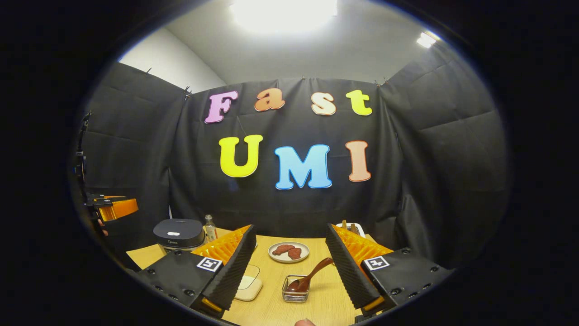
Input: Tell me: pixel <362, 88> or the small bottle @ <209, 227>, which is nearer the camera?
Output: small bottle @ <209, 227>
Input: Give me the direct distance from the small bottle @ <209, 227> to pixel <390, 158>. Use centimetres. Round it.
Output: 127
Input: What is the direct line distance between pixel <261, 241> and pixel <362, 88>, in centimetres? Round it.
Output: 159
